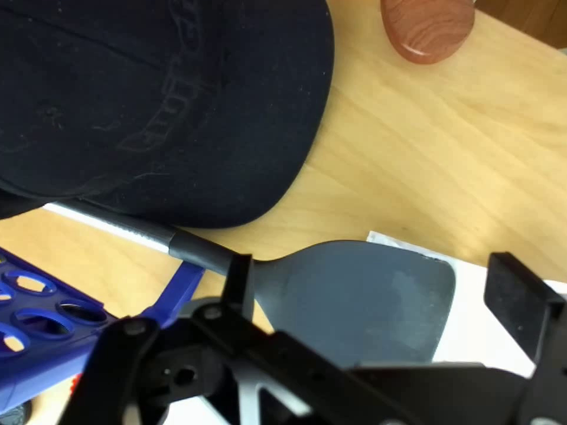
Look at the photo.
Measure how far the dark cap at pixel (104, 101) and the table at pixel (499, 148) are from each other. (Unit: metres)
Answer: 0.236m
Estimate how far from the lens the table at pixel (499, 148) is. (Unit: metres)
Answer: 0.280m
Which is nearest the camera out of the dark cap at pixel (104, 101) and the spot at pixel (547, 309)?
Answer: The spot at pixel (547, 309)
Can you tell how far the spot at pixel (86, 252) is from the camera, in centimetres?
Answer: 30.6cm
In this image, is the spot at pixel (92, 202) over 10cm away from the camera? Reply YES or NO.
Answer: YES
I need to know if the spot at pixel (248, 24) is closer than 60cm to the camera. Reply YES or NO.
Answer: YES
